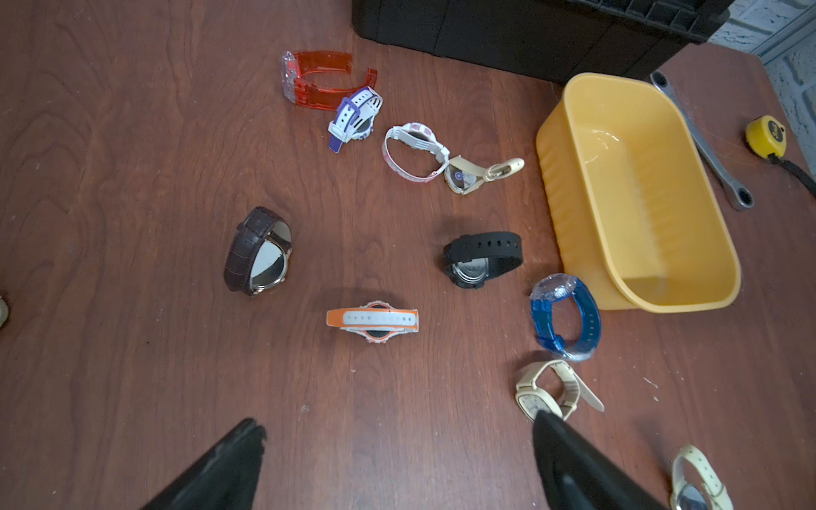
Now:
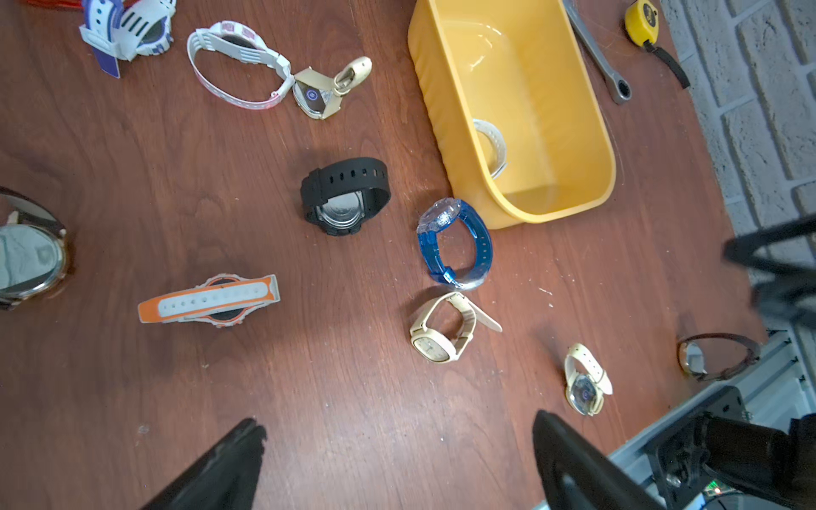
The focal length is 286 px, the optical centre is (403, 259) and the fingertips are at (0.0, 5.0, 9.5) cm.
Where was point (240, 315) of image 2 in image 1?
[386, 336]
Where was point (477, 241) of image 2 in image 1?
[584, 317]
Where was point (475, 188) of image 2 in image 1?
[593, 268]
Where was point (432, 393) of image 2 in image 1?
[529, 454]
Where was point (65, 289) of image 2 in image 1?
[279, 289]
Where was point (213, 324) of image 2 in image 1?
[367, 338]
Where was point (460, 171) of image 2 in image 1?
[577, 252]
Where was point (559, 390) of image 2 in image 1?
[662, 495]
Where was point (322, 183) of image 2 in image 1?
[470, 246]
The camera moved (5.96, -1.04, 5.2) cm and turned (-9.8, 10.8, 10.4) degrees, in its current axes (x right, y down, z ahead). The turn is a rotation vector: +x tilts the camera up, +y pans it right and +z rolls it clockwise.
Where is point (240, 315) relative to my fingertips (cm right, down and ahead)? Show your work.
Match in image 1: (386, 336)
Lens distortion: small
Corrected for the turn = (386, 336) rotated by (9.8, -10.8, -10.4) degrees = (342, 293)
Parallax in x = 342 − 240 = 102 px
Pixels from centre = 342 − 403 = -61 px
Depth = (focal length × move right − pixels from centre × move ahead) / parallax = (286 × 5.96 − (-61) × 5.2) / 102 = (1704.56 − (-317.2)) / 102 = 2021.76 / 102 = 19.8 cm
Right of the camera ≈ -11.3 cm
Down from the camera ≈ 3.6 cm
Offset = (right, down, depth) − fingertips = (-11.3, 3.6, 19.8) − (0.0, 5.0, 9.5) = (-11.3, -1.4, 10.3) cm
If I closed now, would that point be between the fingertips? no
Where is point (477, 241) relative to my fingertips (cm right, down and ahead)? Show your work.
Match in image 1: (584, 317)
Lens distortion: small
Corrected for the turn = (584, 317) rotated by (9.8, -10.8, -10.4) degrees = (517, 239)
Parallax in x = 517 − 477 = 40 px
Pixels from centre = 517 − 403 = 114 px
Depth = (focal length × move right − pixels from centre × move ahead) / parallax = (286 × 5.96 − 114 × 5.2) / 40 = (1704.56 − 592.8) / 40 = 1111.76 / 40 = 27.8 cm
Right of the camera ≈ 7.3 cm
Down from the camera ≈ -1.6 cm
Offset = (right, down, depth) − fingertips = (7.3, -1.6, 27.8) − (0.0, 5.0, 9.5) = (7.3, -6.6, 18.3) cm
If I closed now, would that point be between the fingertips? no
